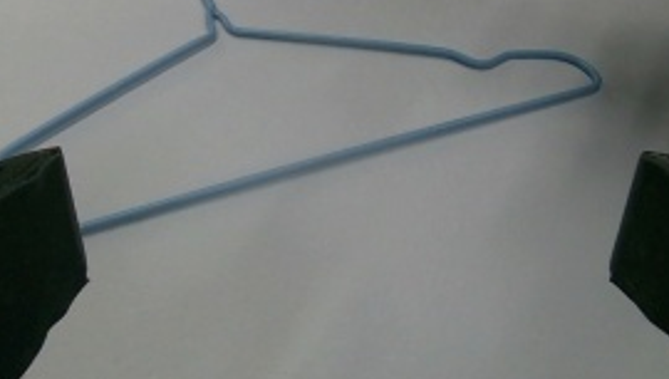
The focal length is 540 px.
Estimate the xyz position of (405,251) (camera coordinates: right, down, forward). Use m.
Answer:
(0.032, 0.028, 0.244)

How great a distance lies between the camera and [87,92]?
269mm

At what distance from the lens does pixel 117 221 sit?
0.233 meters

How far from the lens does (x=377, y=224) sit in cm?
25.0

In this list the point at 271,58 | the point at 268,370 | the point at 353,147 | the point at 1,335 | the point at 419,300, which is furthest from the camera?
the point at 271,58

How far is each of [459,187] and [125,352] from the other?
0.170 metres

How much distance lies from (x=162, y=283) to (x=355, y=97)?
0.140 meters

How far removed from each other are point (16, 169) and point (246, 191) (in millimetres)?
174

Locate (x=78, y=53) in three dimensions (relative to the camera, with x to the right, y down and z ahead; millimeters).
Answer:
(-136, -72, 284)

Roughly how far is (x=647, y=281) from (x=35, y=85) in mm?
280

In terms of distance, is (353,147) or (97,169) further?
(353,147)

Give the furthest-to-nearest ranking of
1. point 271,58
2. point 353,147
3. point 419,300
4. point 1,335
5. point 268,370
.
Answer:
1. point 271,58
2. point 353,147
3. point 419,300
4. point 268,370
5. point 1,335

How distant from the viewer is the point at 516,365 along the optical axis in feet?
0.726

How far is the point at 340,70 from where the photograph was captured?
301mm

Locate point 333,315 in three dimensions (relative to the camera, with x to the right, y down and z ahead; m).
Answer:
(-0.001, 0.053, 0.223)

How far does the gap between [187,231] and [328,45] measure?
0.458 ft

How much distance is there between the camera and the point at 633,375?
0.226 metres

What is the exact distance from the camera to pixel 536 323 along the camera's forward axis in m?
0.234

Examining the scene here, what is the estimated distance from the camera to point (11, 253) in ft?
0.228

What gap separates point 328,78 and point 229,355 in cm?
15.9

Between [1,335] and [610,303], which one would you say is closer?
[1,335]

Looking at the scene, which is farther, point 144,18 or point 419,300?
point 144,18

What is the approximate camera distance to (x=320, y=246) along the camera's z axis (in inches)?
9.44
